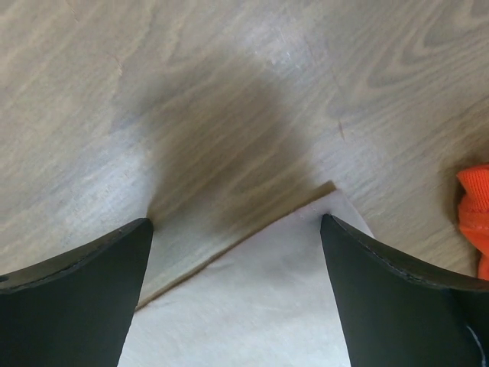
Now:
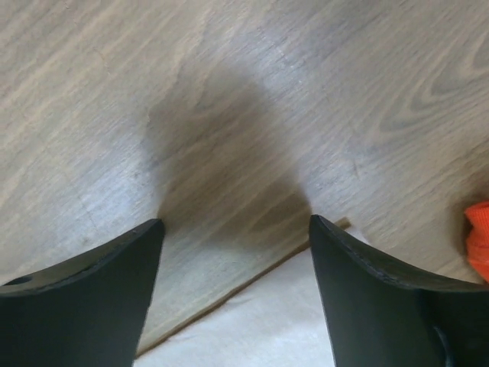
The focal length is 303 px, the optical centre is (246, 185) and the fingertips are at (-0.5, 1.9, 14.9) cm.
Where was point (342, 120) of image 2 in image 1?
[326, 74]
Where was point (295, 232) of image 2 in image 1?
[277, 195]
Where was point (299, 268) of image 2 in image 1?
[282, 235]
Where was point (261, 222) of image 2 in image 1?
[241, 185]
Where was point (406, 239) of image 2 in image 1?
[395, 205]
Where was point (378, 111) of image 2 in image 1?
[366, 64]
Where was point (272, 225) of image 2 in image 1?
[252, 187]
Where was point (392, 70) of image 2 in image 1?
[381, 19]
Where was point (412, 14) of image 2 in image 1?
out of view
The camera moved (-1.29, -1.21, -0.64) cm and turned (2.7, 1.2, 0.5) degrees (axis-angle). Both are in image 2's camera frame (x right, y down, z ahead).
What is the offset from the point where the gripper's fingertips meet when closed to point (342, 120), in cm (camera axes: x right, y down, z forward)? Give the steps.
Same point in image 1: (326, 74)
Lens distortion: small
With the camera's turn undone = (326, 74) rotated by (-2.7, -1.2, -0.5) degrees = (317, 90)
Shift in y = 90 - 120 = -30 px
Pixels from centre = 90 - 185 = -95 px
Depth = (focal length * move down - pixels from centre * move ahead) / shift = (303 * (-1.21) - (-95) * (-0.64)) / (-30) = (-366.63 - 60.8) / (-30) = -427.43 / (-30) = 14.2 cm
Right of the camera = (x - centre x) * depth / focal length = (342 - 246) * 14.2 / 303 = 4.5 cm
Down from the camera = (y - centre y) * depth / focal length = (120 - 185) * 14.2 / 303 = -3.0 cm
From the fingertips = (right, down, depth) - fingertips = (4.5, -3.0, 14.2) - (-0.5, 1.9, 14.9) = (5.0, -4.9, -0.7) cm
Would the fingertips close on that exact spot? no
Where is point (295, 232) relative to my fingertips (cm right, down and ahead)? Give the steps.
Same point in image 1: (277, 195)
Lens distortion: small
With the camera's turn undone = (277, 195) rotated by (-2.7, -1.2, -0.5) degrees = (271, 209)
Shift in x = 271 - 295 = -24 px
Pixels from centre = 271 - 246 = 25 px
Depth = (focal length * move right - pixels from centre * move ahead) / shift = (303 * (-1.29) - 25 * (-0.64)) / (-24) = (-390.87 - (-16)) / (-24) = -374.87 / (-24) = 15.6 cm
Right of the camera = (x - centre x) * depth / focal length = (295 - 246) * 15.6 / 303 = 2.5 cm
Down from the camera = (y - centre y) * depth / focal length = (232 - 185) * 15.6 / 303 = 2.4 cm
From the fingertips = (right, down, depth) - fingertips = (2.5, 2.4, 15.6) - (-0.5, 1.9, 14.9) = (3.0, 0.5, 0.7) cm
Would the fingertips close on that exact spot? maybe
